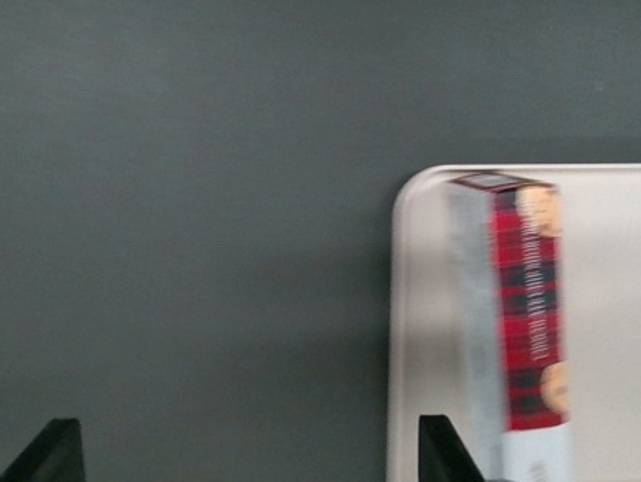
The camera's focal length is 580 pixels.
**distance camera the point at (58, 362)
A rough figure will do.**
15 in from the camera.

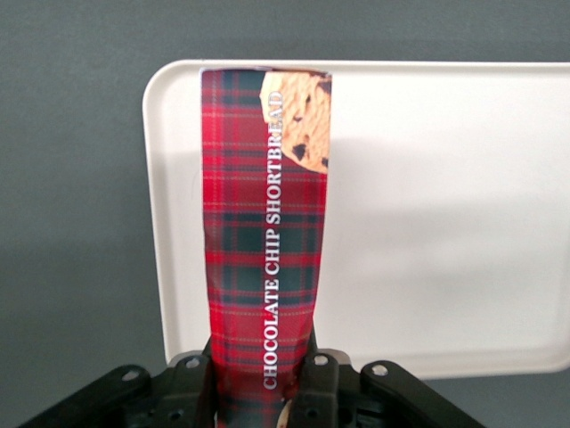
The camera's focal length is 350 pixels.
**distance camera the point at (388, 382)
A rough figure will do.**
4 in from the camera.

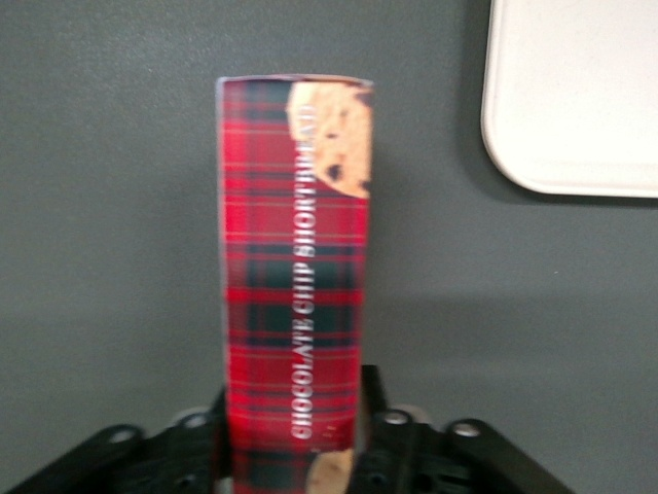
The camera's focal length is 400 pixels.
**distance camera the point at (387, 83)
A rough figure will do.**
7 in from the camera.

